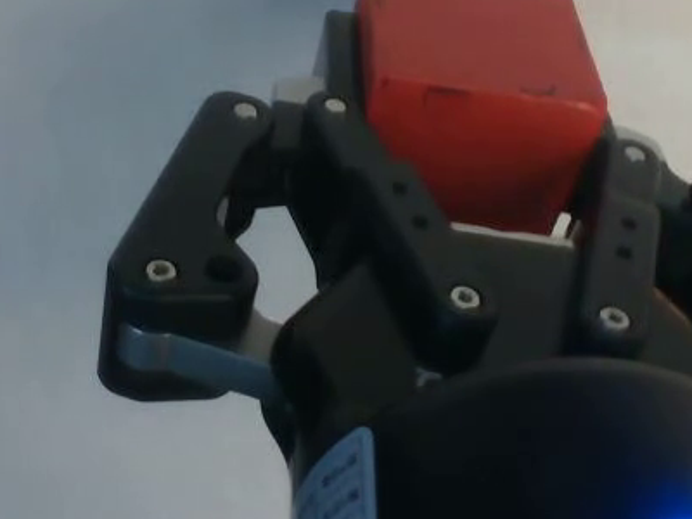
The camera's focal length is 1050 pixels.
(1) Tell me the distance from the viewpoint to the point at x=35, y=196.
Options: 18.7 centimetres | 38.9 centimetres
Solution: 38.9 centimetres
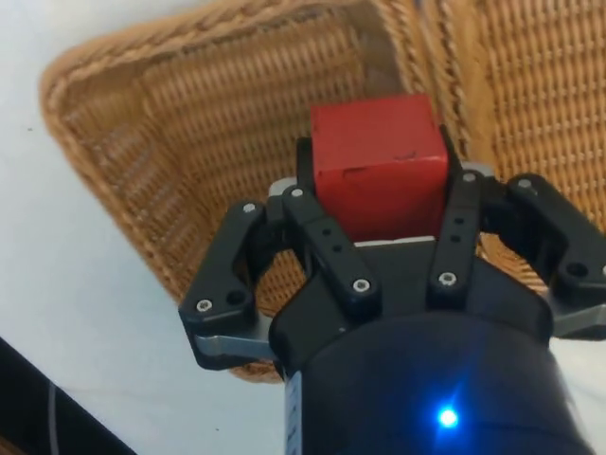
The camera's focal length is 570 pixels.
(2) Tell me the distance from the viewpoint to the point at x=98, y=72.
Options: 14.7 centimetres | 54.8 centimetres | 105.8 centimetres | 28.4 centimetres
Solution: 28.4 centimetres
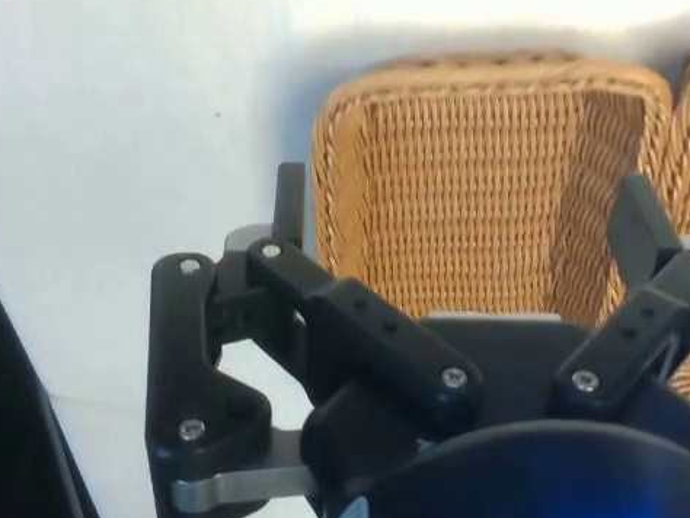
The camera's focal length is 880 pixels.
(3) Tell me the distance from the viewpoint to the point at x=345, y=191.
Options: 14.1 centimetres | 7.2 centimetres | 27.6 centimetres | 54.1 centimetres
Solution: 54.1 centimetres
